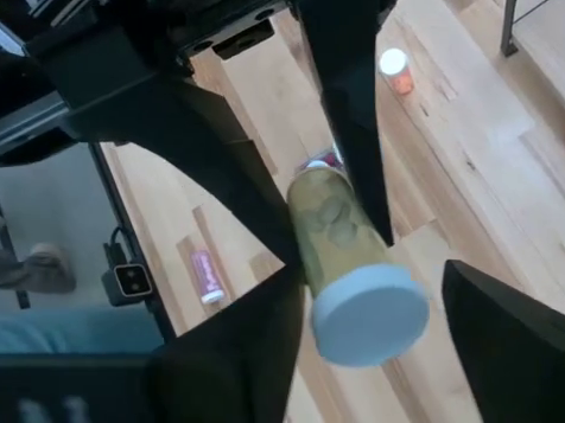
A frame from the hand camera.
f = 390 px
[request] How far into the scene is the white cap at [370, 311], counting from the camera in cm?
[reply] Roughly 8.8 cm.
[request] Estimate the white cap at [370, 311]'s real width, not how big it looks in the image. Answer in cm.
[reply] Roughly 2.7 cm.
